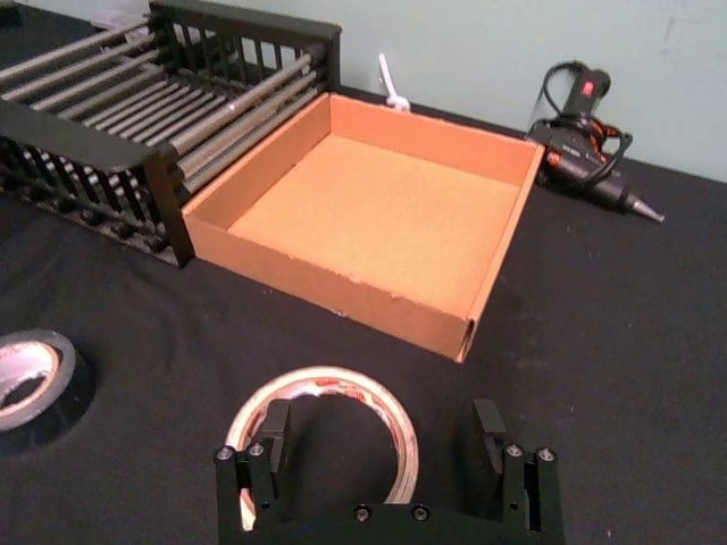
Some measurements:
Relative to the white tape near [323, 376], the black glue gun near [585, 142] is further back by 11.5 centimetres.
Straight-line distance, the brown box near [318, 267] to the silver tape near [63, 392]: 14.3 centimetres.
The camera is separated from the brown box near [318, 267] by 25.8 centimetres.
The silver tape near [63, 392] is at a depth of 21.8 centimetres.
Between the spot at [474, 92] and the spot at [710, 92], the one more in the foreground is the spot at [710, 92].
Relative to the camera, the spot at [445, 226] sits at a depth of 34.2 centimetres.
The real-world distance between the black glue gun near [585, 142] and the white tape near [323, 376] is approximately 28.4 centimetres.
